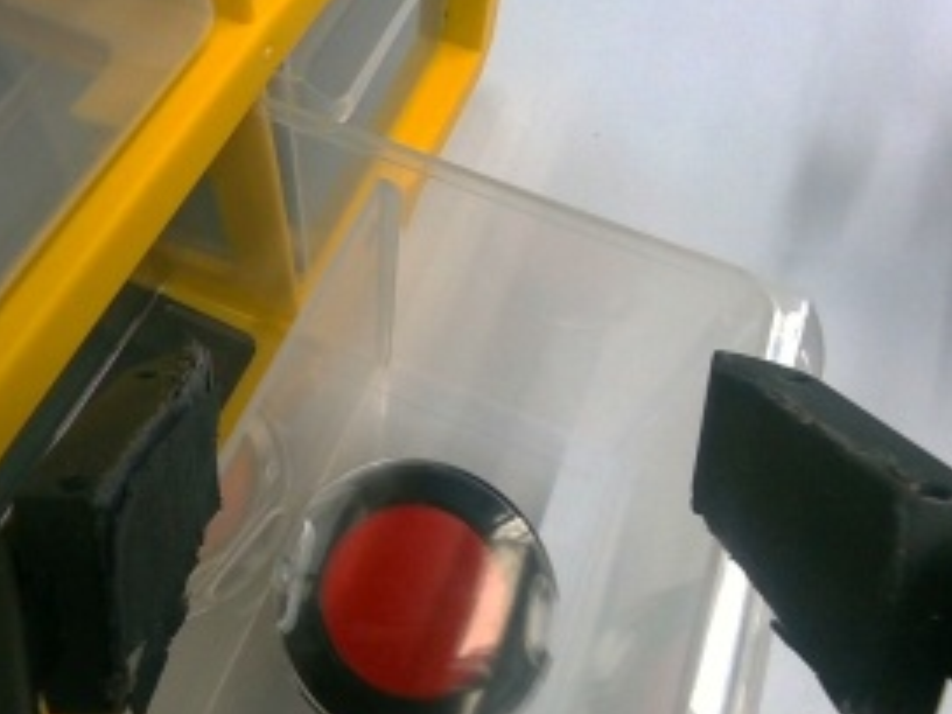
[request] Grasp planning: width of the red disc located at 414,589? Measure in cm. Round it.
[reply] That'd be about 4 centimeters.
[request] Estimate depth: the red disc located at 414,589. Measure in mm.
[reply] The red disc located at 414,589 sits about 168 millimeters away.
